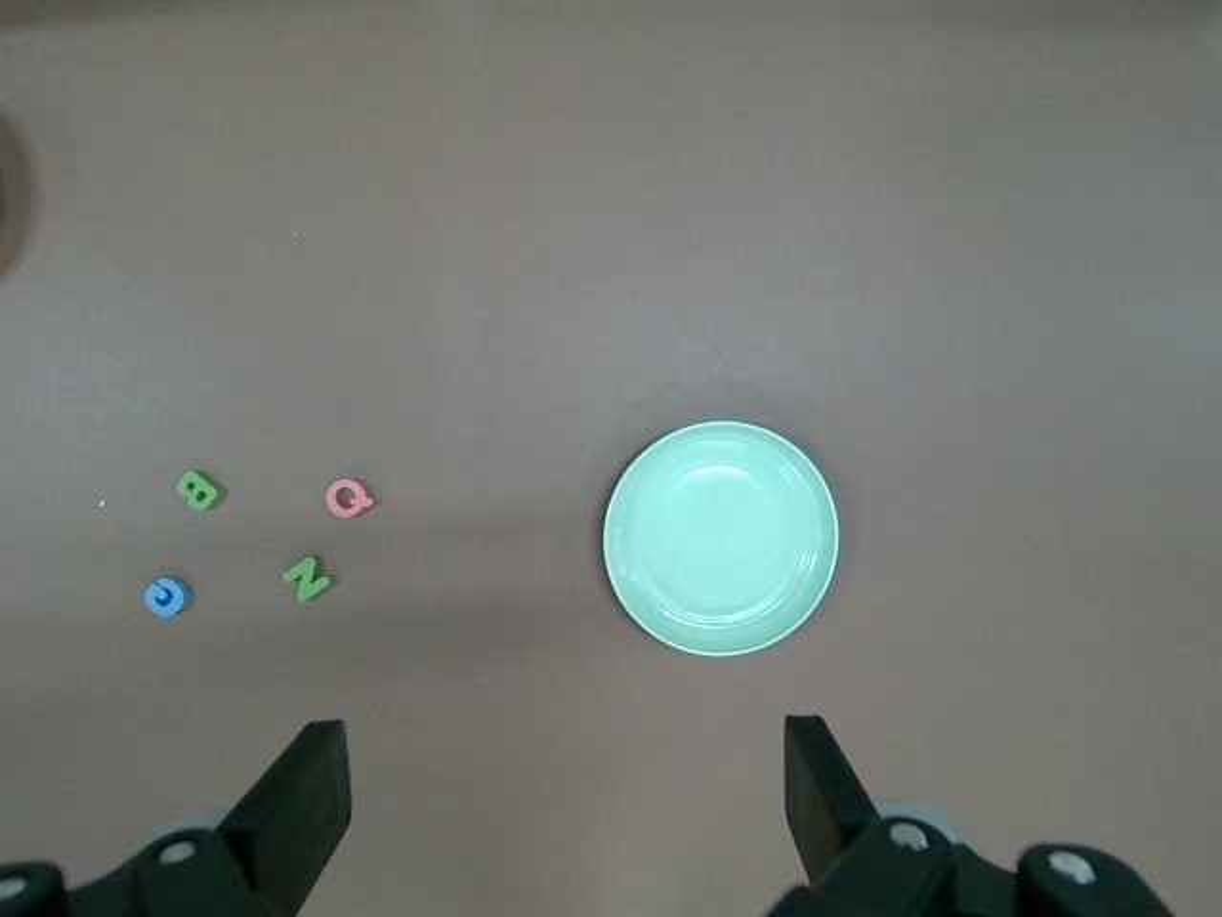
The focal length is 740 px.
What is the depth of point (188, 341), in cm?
61.5
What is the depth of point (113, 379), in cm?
61.5
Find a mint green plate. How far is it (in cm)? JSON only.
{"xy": [718, 533], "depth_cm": 63.5}
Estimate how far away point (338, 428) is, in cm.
62.4
